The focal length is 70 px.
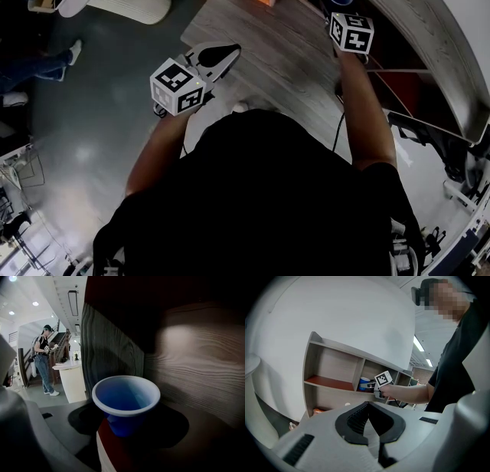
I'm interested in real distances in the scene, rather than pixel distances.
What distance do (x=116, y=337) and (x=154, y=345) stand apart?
0.263 feet

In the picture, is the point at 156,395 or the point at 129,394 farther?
the point at 129,394

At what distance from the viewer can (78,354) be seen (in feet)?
4.179

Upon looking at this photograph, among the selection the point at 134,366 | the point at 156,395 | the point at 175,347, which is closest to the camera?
the point at 156,395

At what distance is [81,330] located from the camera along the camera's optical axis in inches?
3.20

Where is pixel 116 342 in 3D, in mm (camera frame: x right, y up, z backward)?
(-12, 58, -113)

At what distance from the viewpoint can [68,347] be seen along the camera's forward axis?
316.5 cm

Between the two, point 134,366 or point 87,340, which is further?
point 134,366

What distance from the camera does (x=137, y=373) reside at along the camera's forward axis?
15.7 cm

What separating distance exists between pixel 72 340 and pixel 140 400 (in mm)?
6446

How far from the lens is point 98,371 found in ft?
0.368

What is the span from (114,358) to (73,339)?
6399mm

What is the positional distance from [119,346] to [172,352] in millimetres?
97

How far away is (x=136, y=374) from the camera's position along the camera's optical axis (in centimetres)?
15.9

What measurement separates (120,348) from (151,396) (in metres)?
0.097

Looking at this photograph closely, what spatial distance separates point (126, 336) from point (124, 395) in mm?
110

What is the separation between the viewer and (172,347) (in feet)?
0.296

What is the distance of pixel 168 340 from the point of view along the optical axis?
94 millimetres

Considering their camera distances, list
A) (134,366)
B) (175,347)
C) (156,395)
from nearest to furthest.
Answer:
(156,395), (175,347), (134,366)

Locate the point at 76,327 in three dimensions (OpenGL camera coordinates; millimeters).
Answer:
(-2520, 2405, -2733)

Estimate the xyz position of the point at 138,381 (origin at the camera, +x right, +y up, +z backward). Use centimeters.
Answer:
(2.2, -1.1, -9.2)

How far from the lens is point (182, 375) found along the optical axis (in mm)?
84

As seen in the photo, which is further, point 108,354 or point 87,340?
point 108,354
